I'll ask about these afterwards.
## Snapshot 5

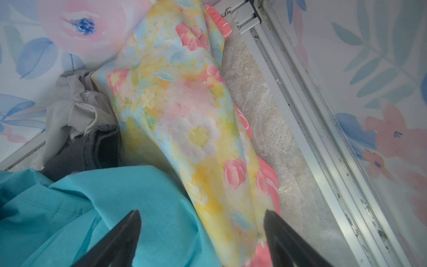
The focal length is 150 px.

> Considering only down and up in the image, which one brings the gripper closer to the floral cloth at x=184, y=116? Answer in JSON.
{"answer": "up"}
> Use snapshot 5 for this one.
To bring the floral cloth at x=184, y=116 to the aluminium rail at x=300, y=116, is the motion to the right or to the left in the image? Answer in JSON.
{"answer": "right"}
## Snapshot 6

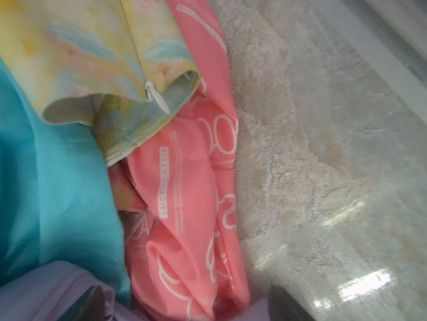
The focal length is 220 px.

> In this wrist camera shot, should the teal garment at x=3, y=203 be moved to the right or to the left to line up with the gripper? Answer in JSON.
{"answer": "right"}
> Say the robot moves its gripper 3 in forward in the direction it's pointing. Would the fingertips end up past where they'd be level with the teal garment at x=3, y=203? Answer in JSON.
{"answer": true}
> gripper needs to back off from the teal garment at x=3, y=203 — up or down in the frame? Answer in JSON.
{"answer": "down"}
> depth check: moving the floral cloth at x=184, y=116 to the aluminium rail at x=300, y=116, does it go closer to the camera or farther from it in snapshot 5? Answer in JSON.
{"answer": "farther"}
